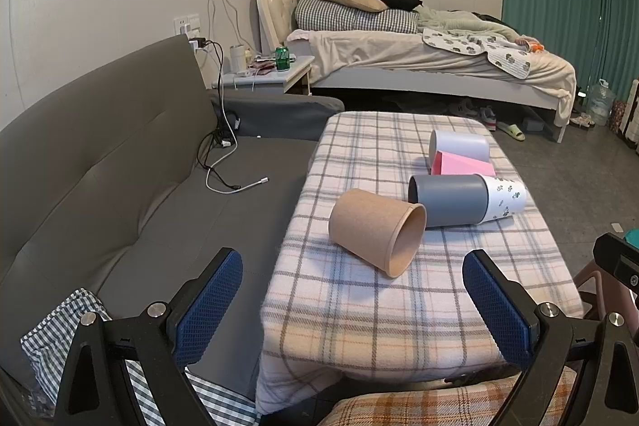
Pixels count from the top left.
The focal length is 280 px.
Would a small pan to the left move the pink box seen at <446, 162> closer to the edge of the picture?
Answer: Yes
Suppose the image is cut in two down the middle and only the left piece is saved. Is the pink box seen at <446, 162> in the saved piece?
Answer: No
